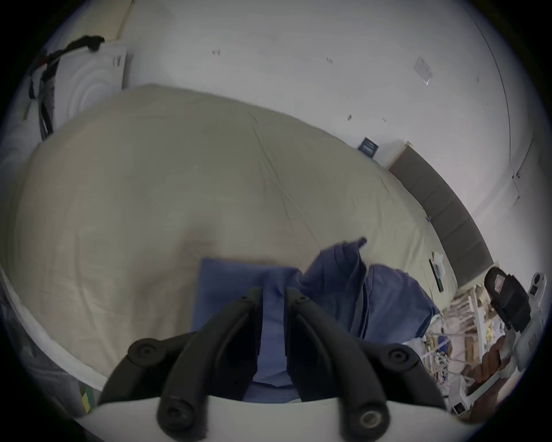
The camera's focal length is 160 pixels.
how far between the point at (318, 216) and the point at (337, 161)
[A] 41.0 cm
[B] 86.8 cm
[A] 41.0 cm
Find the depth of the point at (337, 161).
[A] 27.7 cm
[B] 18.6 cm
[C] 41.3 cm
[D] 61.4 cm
[D] 61.4 cm
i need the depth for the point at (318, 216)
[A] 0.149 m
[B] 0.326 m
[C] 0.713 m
[B] 0.326 m
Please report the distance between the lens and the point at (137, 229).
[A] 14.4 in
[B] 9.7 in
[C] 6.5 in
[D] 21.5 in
[C] 6.5 in
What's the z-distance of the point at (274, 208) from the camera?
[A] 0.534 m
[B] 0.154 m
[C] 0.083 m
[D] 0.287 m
[D] 0.287 m
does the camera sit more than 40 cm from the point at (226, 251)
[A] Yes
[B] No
[B] No
